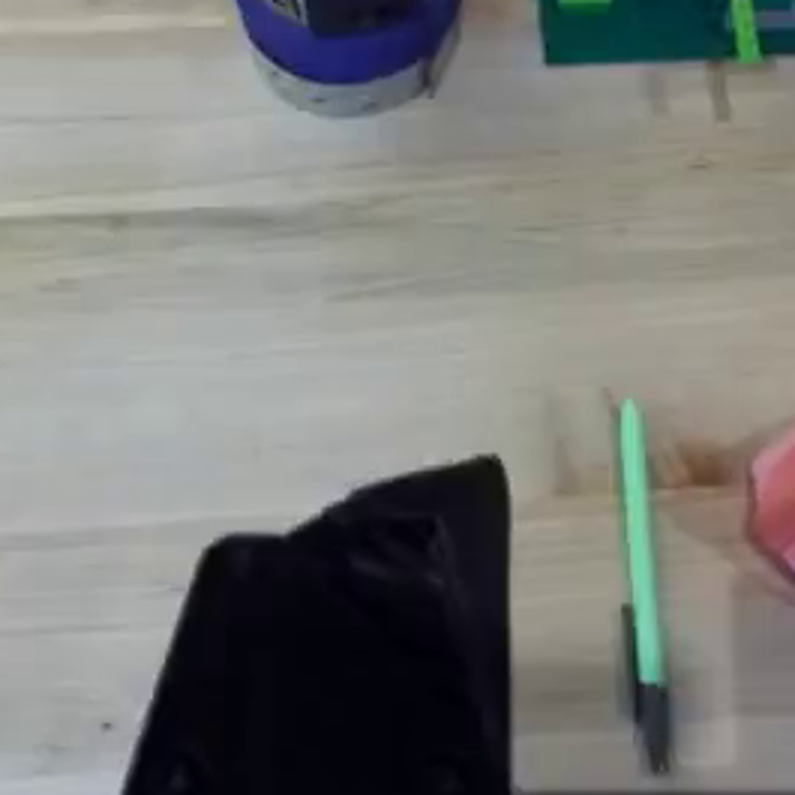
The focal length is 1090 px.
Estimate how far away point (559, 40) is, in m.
0.505
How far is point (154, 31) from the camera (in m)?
0.499
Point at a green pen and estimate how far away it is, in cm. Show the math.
Location: (643, 649)
Endpoints: (621, 403), (655, 771)
Span in the image = √((655 - 621)² + (771 - 403)²) = 370 px
Real span ≈ 14.4 cm
Distance from the camera = focal length × real span / span in the image = 1090 × 14.4 / 370 = 42.4 cm
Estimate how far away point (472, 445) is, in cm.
45.1
